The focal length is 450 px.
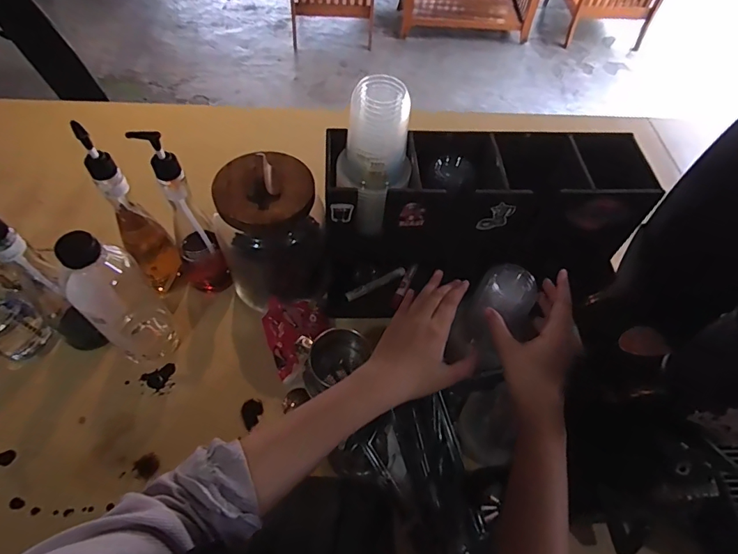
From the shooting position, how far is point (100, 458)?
0.560 m

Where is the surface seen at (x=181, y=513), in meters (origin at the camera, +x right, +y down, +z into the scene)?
(-0.161, 0.204, 0.379)

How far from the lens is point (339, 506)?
1.788ft

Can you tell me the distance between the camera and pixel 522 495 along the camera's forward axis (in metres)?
0.419

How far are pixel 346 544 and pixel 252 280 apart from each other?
1.177 ft

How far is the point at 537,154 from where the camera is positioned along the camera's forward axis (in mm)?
596

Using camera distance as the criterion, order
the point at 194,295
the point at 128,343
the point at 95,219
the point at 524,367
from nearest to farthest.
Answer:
the point at 524,367 → the point at 128,343 → the point at 194,295 → the point at 95,219

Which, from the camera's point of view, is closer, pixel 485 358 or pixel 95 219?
pixel 485 358

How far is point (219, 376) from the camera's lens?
2.081 ft

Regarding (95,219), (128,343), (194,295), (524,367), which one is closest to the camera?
(524,367)

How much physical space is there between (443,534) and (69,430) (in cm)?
49.5

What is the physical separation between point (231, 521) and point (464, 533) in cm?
28.8

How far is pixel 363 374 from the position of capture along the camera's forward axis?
1.495 feet

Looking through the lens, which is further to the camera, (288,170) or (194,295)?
(194,295)

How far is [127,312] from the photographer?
2.113 ft

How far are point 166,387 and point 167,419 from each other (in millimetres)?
47

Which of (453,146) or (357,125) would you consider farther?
(453,146)

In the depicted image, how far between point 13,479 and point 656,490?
0.723 m

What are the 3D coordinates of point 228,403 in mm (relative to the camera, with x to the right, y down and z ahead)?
(-196, 176, 614)

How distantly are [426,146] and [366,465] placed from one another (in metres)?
0.414

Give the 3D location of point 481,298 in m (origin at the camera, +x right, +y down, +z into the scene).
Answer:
(0.132, 0.025, 0.528)

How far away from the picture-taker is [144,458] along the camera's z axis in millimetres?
567

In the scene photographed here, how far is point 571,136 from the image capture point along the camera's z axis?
58.1cm
